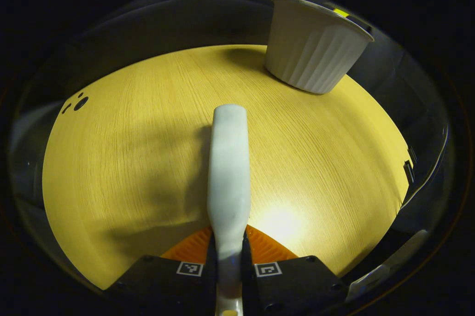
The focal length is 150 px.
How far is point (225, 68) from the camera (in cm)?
24.0
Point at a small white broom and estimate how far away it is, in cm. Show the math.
Location: (228, 166)
Edge pixels: (208, 213), (249, 213)
Size in pixels = 249 - 208 = 41 px
Actual size ≈ 3.1 cm
Depth = focal length * actual size / size in pixels = 150 * 3.1 / 41 = 11.3 cm
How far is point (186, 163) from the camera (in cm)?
16.0
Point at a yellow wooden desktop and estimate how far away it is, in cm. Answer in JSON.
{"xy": [126, 152], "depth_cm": 15.7}
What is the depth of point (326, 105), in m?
0.227
